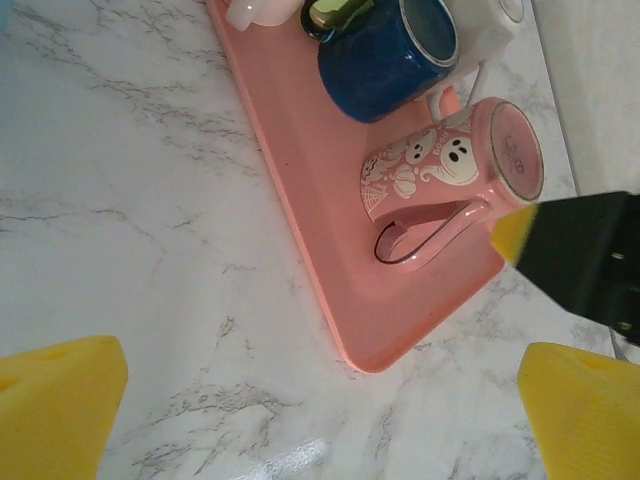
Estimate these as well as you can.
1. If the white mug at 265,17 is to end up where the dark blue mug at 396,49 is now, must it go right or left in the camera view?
Right
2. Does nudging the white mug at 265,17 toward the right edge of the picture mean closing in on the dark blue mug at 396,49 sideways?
Yes
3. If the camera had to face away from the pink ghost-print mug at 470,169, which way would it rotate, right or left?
Left
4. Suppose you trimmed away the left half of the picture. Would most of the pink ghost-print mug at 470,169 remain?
Yes
